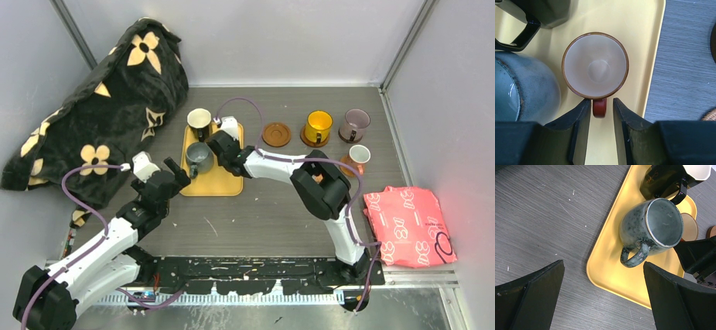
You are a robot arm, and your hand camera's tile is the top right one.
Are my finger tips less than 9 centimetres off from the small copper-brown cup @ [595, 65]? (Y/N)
Y
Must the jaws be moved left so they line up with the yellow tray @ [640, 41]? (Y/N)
N
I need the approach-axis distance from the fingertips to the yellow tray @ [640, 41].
about 7.5 centimetres
